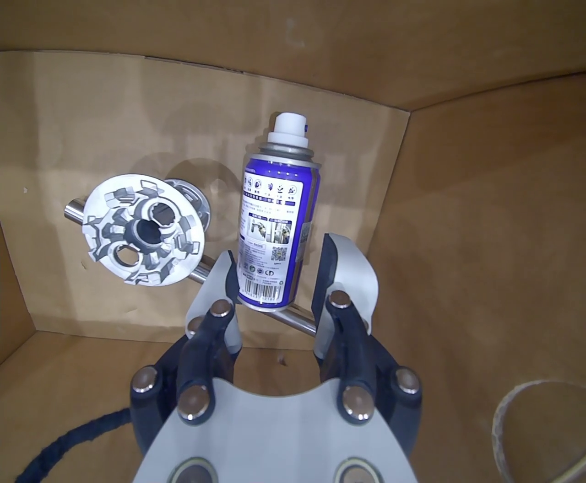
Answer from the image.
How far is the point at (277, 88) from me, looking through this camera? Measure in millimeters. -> Around 130 millimeters.
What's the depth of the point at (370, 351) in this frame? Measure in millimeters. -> It's about 71 millimeters away.
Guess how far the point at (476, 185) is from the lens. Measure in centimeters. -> Maybe 9.5 centimeters.
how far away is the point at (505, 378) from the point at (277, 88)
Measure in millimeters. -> Roughly 181 millimeters.
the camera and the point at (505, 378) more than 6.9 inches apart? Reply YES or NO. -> NO
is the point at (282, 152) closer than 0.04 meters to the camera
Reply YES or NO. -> NO
